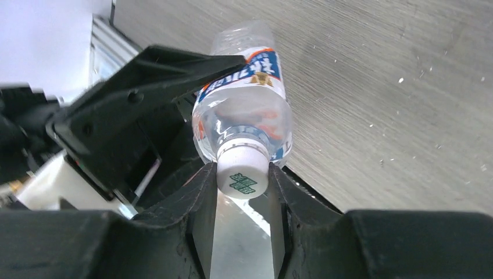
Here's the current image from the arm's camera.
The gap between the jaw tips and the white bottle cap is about 19 mm.
